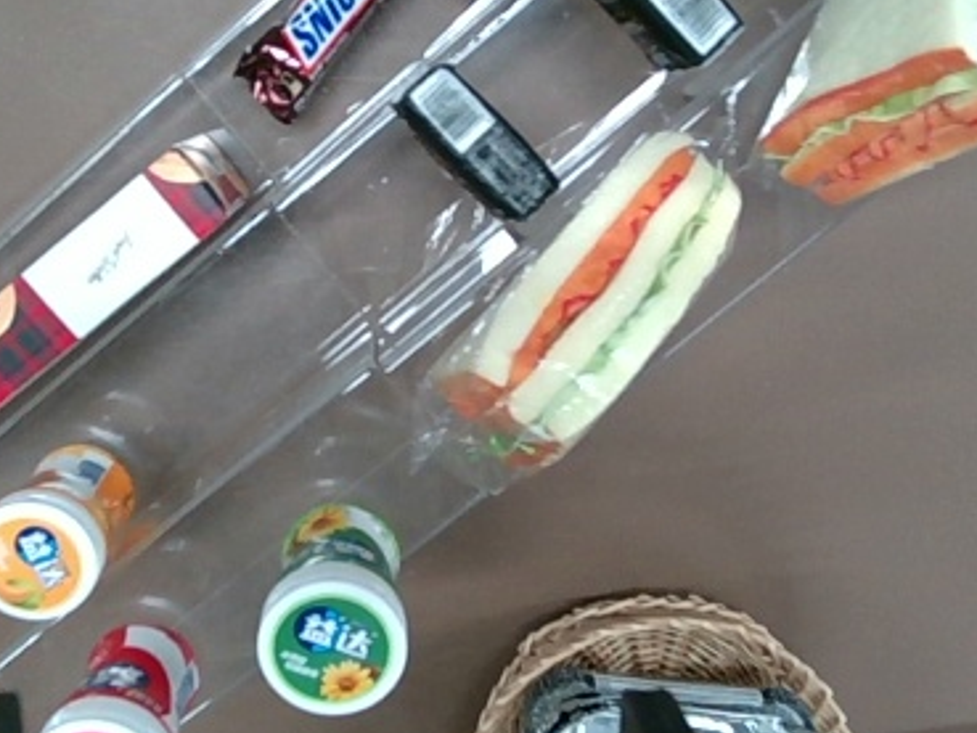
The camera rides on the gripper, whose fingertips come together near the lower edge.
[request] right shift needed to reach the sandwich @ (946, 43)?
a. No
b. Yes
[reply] b
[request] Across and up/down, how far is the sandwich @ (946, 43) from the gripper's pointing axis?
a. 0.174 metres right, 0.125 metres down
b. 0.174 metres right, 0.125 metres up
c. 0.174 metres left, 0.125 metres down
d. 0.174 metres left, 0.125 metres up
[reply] b
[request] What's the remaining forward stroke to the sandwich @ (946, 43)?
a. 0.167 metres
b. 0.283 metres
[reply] a
